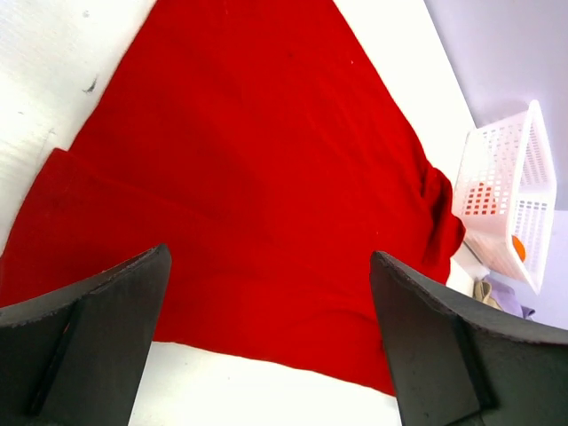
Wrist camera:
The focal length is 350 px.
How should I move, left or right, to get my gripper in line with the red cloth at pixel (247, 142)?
Left
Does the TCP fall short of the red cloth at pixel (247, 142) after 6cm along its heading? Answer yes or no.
Yes
